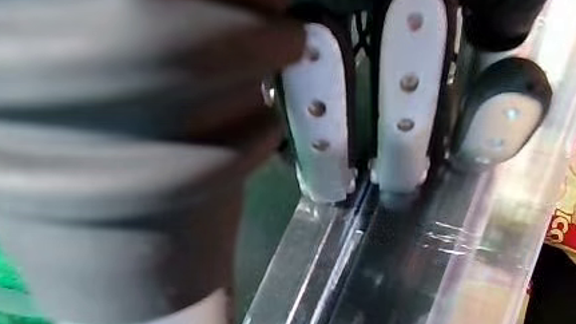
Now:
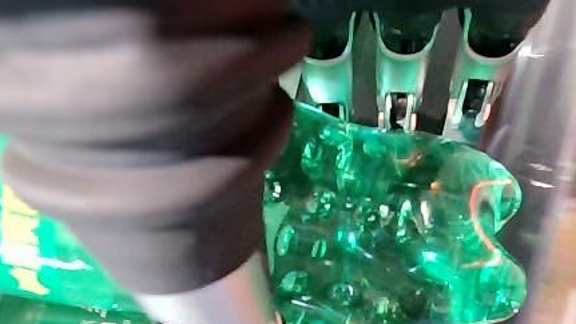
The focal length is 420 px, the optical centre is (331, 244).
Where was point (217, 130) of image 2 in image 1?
on the gripper
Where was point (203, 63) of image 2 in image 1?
on the gripper
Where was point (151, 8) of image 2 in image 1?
on the gripper
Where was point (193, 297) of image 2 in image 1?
on the gripper
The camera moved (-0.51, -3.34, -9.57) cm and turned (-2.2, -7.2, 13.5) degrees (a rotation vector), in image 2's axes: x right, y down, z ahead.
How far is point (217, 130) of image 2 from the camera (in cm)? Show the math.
Same point in image 1: it moves with the camera, so can't triangulate
Depth ~ 5.1 cm
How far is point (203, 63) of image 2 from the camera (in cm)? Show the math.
Same point in image 1: it moves with the camera, so can't triangulate
Depth ~ 4.5 cm
